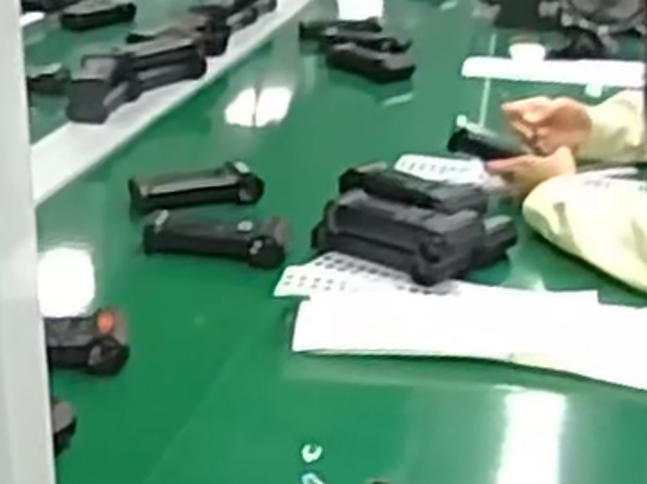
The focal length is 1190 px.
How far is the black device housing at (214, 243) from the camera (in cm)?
126.3
